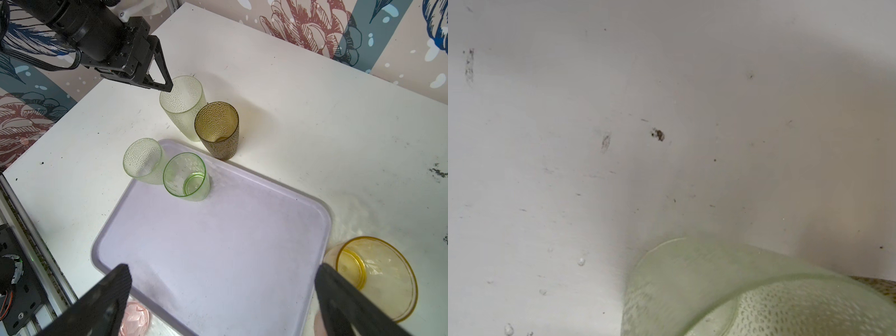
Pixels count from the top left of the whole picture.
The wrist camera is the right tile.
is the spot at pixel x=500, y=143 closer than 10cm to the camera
no
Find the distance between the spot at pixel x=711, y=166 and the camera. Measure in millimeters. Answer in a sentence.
The spot at pixel x=711, y=166 has a depth from the camera of 208mm.
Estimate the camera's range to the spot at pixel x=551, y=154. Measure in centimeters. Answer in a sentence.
Relative to the camera, the spot at pixel x=551, y=154 sits at a depth of 19.4cm.
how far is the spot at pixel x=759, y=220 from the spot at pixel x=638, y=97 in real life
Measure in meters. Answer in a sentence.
The spot at pixel x=759, y=220 lies at a distance from the spot at pixel x=638, y=97 of about 0.077m.
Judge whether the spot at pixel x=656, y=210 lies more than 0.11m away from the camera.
yes
